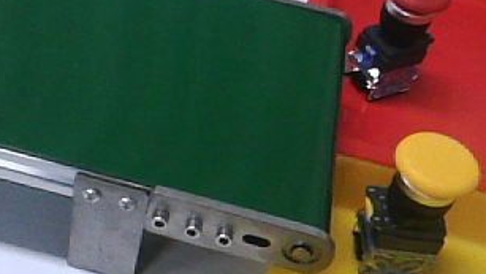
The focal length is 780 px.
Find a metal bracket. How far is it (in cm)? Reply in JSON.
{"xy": [111, 206], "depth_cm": 34.0}
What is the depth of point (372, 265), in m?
0.389
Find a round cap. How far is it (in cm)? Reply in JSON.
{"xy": [434, 163], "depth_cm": 34.9}
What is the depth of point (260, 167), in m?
0.345
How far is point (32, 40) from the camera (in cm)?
38.0
